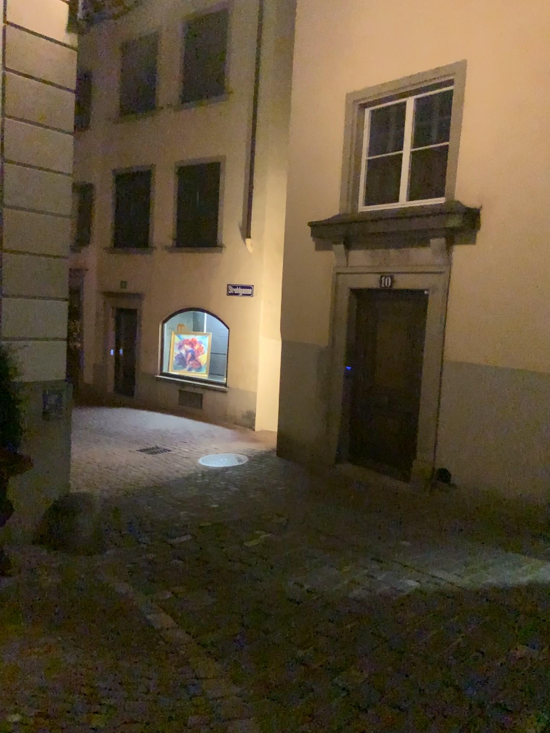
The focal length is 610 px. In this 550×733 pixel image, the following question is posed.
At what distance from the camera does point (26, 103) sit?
4.44 meters

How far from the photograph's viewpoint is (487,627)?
3.64m

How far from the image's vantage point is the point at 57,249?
462 centimetres

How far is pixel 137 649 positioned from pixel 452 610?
1960 millimetres

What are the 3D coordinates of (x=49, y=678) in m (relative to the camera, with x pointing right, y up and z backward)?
(-1.04, -1.47, -2.81)

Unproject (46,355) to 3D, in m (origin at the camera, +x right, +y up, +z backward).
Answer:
(-1.74, 0.03, -4.66)

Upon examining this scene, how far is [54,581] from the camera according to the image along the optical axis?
396 cm

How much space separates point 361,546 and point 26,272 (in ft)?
11.1

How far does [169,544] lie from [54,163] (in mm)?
3076

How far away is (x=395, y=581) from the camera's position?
4.30m

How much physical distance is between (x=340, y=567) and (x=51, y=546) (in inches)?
86.1

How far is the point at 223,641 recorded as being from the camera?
11.1 feet

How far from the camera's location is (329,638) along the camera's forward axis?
3.45 metres

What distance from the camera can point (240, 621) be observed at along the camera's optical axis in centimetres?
363

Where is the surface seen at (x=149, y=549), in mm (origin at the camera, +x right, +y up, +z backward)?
(-972, -1489, -4746)

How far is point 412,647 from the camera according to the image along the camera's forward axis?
11.1 feet
